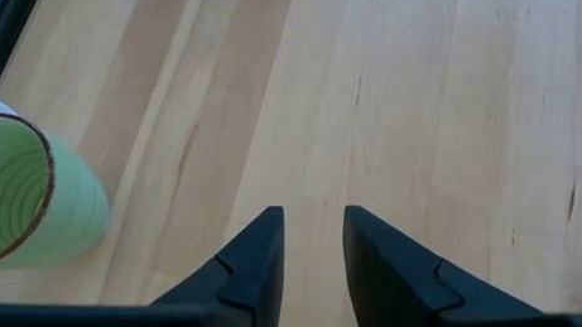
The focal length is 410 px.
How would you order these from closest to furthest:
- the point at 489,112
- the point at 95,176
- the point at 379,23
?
the point at 95,176, the point at 489,112, the point at 379,23

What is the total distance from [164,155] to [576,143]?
12.47 inches

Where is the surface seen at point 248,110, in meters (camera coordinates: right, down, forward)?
(-0.036, -0.044, 0.334)

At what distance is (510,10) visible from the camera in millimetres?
357

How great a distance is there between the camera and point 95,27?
36.4cm

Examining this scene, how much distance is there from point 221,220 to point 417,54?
21.0cm

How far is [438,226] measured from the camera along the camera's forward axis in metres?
0.303

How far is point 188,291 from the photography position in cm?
6.2

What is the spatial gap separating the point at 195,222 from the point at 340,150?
125 millimetres

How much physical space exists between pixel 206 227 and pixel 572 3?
14.11 inches

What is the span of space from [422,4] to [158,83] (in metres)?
0.240

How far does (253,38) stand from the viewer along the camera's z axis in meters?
0.355

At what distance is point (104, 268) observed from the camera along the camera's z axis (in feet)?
0.975

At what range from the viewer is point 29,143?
0.252 meters

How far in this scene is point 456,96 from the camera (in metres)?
0.334

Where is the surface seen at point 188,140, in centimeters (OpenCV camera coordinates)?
(-8.3, -1.8, 32.7)

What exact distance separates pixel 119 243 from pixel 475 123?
290mm

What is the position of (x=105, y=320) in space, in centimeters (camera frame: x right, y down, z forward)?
(-1.6, 1.4, 3.5)

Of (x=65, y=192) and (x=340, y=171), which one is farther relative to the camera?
(x=340, y=171)

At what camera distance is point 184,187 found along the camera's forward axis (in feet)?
1.035

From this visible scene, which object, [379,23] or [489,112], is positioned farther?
[379,23]

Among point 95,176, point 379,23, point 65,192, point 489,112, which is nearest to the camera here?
point 65,192

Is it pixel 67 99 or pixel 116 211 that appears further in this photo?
pixel 67 99
